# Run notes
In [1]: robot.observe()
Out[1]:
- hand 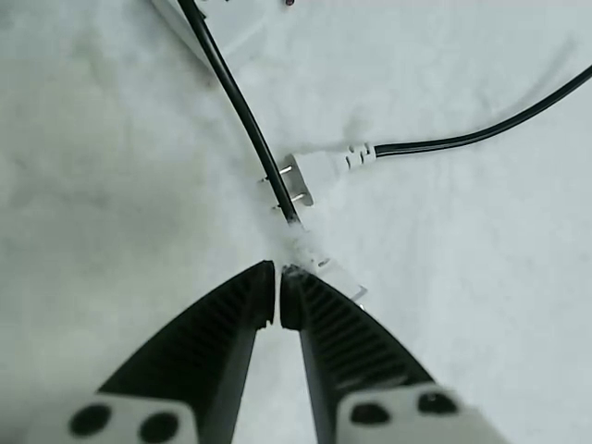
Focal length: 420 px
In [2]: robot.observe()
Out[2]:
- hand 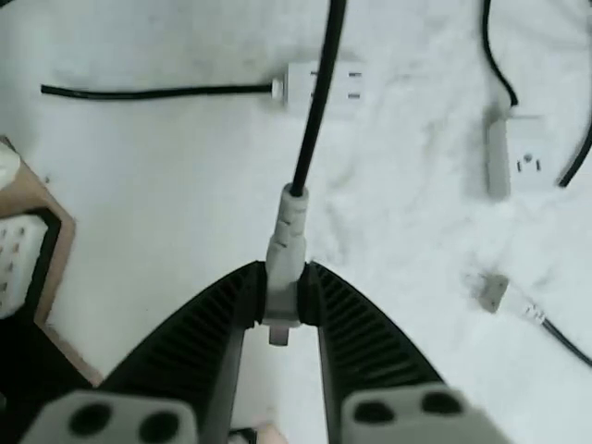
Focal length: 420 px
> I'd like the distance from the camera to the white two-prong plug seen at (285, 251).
130 millimeters
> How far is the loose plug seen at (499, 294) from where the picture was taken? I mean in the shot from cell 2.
251 millimeters
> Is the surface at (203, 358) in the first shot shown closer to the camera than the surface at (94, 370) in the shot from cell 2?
Yes
